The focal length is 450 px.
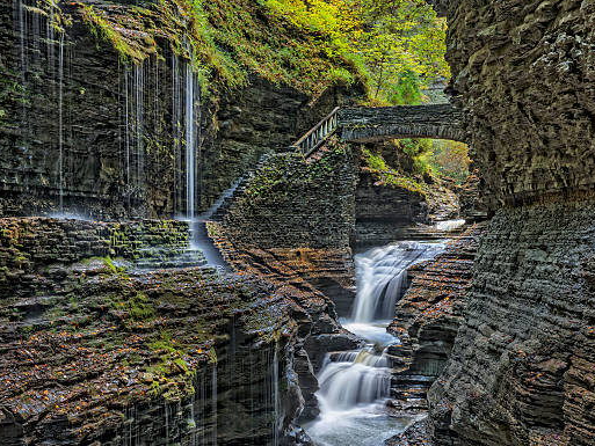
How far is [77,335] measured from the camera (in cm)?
676

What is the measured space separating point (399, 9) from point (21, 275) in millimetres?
23384

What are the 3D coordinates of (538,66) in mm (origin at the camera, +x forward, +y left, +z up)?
(6016, -3129, 2035)

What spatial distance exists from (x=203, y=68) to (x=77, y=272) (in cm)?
977

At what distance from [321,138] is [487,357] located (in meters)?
13.9

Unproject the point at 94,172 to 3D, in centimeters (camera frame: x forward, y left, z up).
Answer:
(1098, 508, 128)

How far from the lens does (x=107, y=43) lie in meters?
10.7

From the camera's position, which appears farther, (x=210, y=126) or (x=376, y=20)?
(x=376, y=20)

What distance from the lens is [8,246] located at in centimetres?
699

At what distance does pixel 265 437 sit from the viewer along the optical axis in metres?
8.34

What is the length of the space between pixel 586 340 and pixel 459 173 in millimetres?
30496

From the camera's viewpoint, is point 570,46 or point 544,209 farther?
point 544,209

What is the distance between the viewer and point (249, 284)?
31.5 ft

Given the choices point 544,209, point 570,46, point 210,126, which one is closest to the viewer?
point 570,46

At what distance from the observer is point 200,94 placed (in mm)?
14632

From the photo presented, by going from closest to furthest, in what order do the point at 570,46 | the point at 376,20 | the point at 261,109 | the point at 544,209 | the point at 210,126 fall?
1. the point at 570,46
2. the point at 544,209
3. the point at 210,126
4. the point at 261,109
5. the point at 376,20

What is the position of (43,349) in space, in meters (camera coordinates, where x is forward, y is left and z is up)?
(6.36, 3.72, -1.85)

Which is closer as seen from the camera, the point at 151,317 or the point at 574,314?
the point at 574,314

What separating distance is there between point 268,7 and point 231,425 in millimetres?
18161

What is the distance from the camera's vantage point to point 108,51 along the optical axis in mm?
10788

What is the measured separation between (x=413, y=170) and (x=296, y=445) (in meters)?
19.5

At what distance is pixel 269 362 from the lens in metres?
8.73

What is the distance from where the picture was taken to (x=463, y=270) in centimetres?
1281
